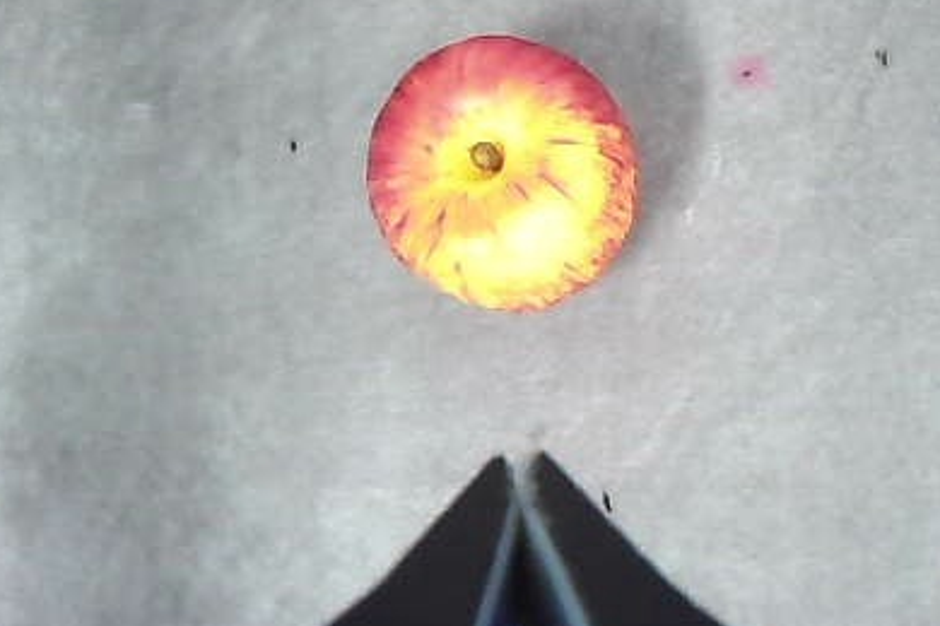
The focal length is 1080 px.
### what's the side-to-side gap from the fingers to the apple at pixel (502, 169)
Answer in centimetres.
left: 0.5cm

